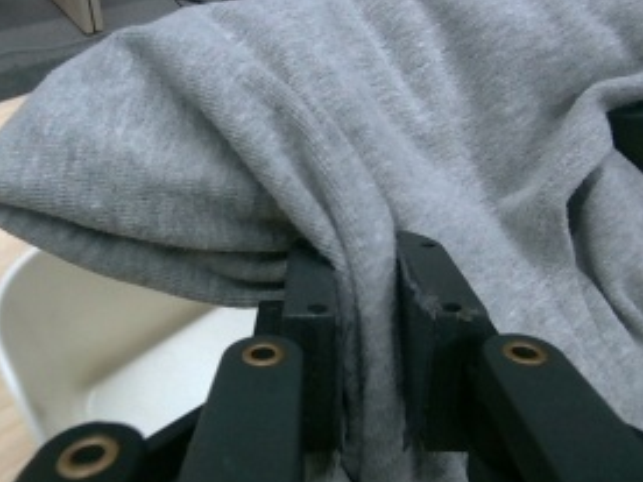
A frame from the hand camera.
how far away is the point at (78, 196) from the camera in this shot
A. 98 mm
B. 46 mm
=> A. 98 mm
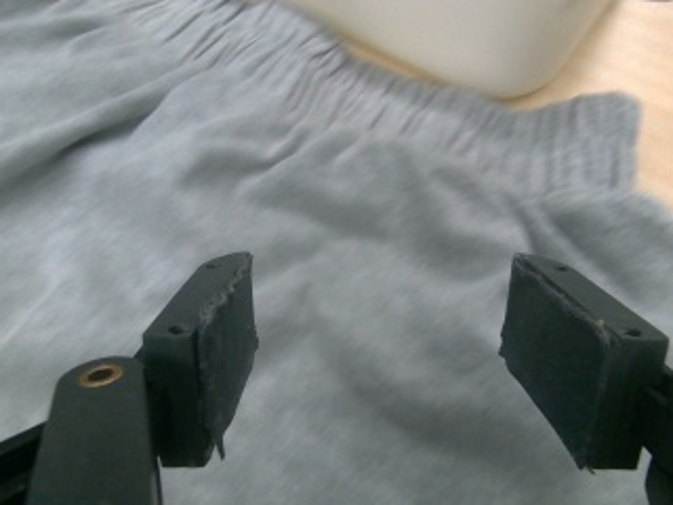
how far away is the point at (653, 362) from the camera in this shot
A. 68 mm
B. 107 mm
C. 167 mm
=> A. 68 mm
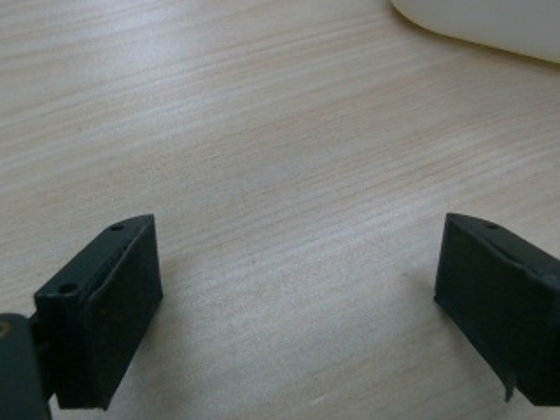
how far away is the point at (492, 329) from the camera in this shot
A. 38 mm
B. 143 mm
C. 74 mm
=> C. 74 mm
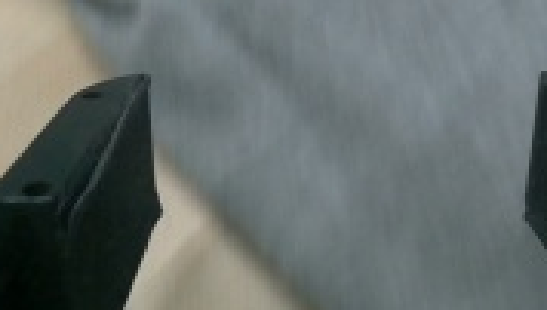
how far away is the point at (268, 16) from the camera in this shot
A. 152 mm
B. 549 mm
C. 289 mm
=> A. 152 mm
